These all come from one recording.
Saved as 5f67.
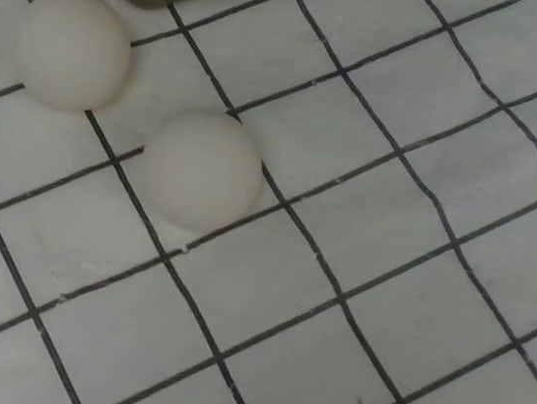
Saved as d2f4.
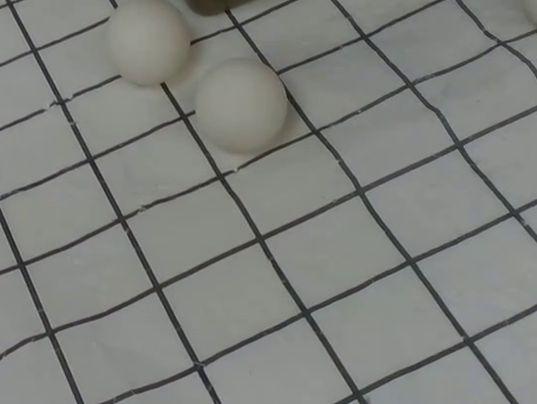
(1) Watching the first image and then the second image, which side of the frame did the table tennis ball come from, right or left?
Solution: left
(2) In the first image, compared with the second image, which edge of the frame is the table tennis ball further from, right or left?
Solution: right
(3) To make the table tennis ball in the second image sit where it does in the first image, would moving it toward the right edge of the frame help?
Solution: no
